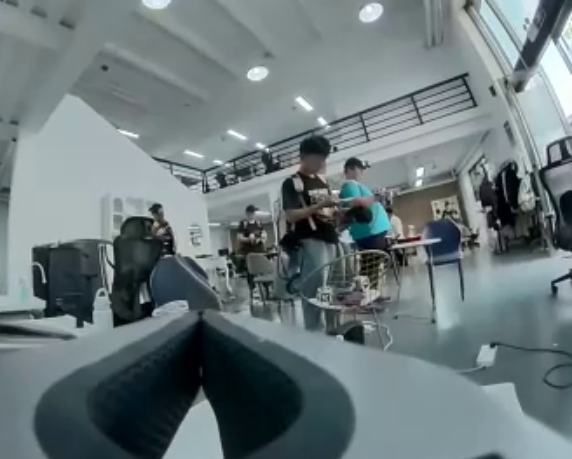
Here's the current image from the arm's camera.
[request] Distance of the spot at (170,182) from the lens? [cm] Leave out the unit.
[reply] 469.9
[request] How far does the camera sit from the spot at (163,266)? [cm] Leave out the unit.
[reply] 179.7
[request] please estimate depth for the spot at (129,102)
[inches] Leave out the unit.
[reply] 241.8
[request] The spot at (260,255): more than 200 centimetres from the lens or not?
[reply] yes
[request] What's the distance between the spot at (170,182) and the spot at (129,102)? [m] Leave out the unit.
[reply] 3.857
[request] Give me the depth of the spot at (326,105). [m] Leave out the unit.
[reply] 6.258
